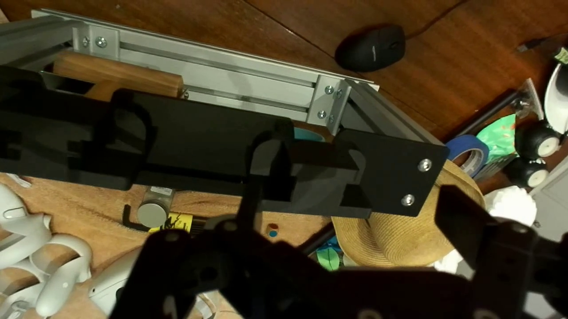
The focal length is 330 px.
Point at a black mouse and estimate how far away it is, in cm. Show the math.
Location: (371, 49)
Opposite edges: (336, 60), (404, 41)
Size in pixels = √((404 − 336)² + (60 − 41)²) = 71 px
Physical size ≈ 10.7 cm
Distance from the camera = focal length × physical size ÷ size in pixels = 330 × 10.7 ÷ 71 = 49.7 cm
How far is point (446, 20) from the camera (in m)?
0.514
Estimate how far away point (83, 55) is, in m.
0.323
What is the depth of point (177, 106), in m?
0.248
